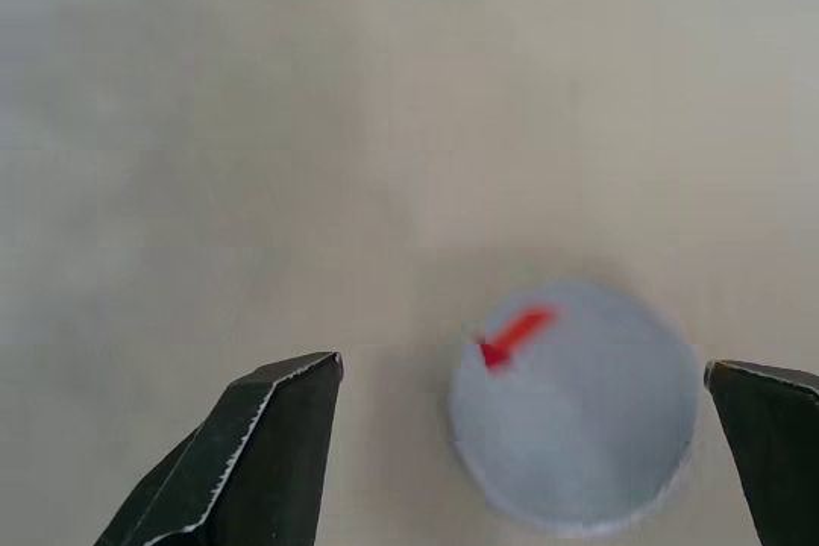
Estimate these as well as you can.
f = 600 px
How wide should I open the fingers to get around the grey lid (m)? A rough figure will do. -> approx. 0.05 metres
